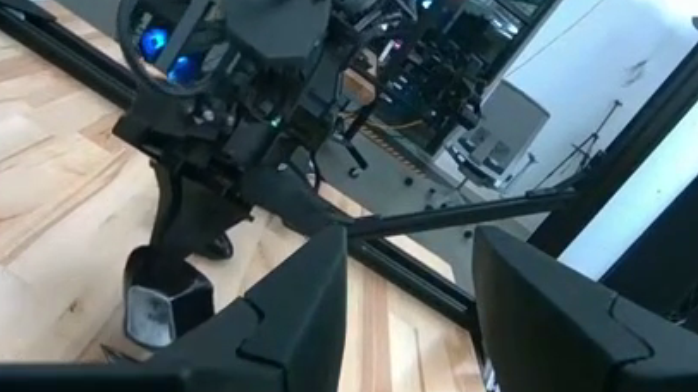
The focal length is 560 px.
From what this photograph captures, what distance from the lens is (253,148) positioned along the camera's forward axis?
37.0cm

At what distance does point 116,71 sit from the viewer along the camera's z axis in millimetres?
720

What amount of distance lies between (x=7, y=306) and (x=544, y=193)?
570 millimetres

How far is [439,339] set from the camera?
0.702 metres

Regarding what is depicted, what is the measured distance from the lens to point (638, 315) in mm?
70

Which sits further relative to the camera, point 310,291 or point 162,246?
point 162,246

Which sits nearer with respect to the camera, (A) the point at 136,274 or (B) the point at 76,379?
(B) the point at 76,379

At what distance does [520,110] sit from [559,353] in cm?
364.4

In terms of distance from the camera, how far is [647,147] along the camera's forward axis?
650mm

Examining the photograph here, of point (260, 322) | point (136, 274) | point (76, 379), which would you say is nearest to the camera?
point (76, 379)

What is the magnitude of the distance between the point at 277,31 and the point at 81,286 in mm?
240

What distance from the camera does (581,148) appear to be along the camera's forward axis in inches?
148.57

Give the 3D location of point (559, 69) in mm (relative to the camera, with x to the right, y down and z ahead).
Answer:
(1434, -861, 3702)

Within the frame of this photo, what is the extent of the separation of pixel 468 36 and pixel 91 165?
3467 millimetres

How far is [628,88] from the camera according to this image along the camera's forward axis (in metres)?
3.635

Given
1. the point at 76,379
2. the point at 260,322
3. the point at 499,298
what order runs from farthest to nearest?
the point at 499,298 → the point at 260,322 → the point at 76,379

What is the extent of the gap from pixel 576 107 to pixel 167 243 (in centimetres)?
378.6

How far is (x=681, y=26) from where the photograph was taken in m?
3.487

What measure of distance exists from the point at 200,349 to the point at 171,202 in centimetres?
34.8

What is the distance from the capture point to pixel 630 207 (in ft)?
11.072

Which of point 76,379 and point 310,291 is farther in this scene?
point 310,291

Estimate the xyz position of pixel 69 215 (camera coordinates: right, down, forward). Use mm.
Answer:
(-234, 16, 473)

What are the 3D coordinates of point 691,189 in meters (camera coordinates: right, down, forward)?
(1.593, -0.028, 2.533)
